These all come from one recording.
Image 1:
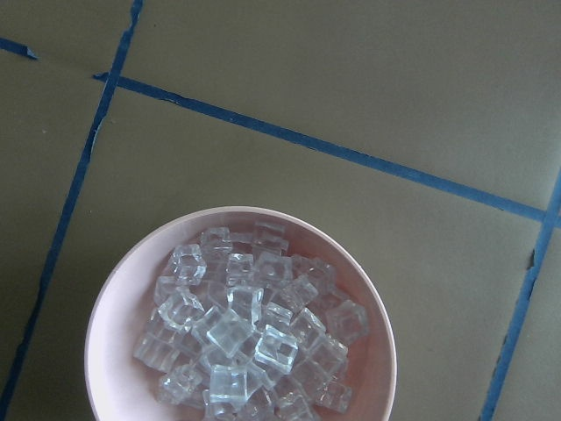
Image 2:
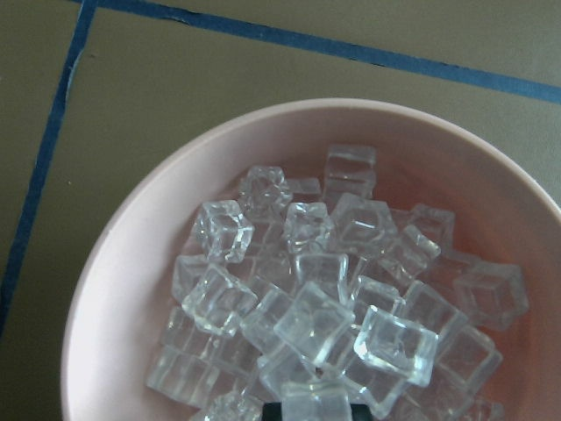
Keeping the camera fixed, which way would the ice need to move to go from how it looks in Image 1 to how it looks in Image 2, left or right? left
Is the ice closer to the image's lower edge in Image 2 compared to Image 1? no
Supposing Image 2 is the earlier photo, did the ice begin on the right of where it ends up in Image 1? no
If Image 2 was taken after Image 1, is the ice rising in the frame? yes
